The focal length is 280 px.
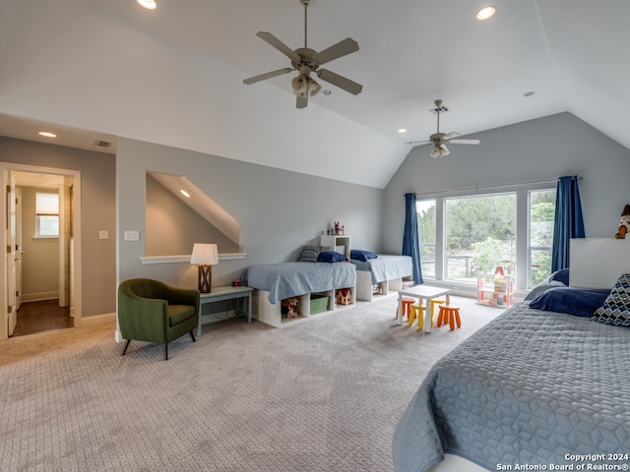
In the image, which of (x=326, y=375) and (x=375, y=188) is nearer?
(x=326, y=375)

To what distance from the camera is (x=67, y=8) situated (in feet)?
7.48

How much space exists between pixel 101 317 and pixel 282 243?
2.78 meters

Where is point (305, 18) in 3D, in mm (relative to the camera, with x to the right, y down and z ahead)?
(-77, -1793, 2340)

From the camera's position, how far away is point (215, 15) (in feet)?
7.81

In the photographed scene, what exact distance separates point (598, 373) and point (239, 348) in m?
2.91

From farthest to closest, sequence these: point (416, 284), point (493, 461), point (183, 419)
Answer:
point (416, 284) → point (183, 419) → point (493, 461)

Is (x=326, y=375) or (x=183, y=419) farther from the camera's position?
(x=326, y=375)

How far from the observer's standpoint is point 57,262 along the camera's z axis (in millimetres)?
5422

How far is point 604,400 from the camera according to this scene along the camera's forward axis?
103cm

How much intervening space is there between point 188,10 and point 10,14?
1.24 metres

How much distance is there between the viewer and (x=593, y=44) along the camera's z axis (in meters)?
2.23

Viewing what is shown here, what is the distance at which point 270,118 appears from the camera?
13.1 feet

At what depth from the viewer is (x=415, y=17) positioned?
2406mm

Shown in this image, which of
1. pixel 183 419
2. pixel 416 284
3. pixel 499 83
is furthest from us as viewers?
pixel 416 284

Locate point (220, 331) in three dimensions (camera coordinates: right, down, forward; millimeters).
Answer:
(-1225, 1250, 3707)

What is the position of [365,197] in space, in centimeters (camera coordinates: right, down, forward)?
(117, -90, 658)

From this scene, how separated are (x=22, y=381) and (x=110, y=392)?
90cm

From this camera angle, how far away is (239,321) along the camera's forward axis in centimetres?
418

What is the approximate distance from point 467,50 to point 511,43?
1.28 ft

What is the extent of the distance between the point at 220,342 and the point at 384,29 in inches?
144

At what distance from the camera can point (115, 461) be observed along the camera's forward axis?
160cm

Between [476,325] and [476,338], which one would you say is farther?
[476,325]
